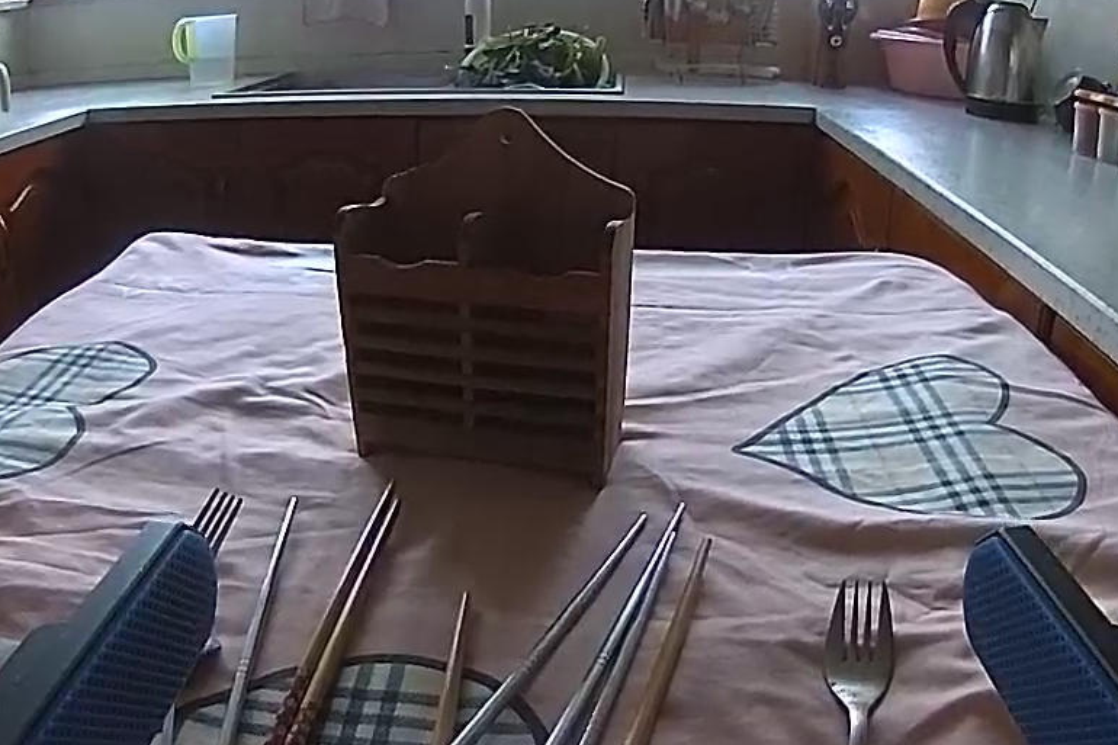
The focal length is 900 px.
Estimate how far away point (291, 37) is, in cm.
205.9
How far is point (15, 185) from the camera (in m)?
1.36
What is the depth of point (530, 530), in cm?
41.6
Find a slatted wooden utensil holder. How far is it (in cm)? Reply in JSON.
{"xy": [490, 327], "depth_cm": 44.5}
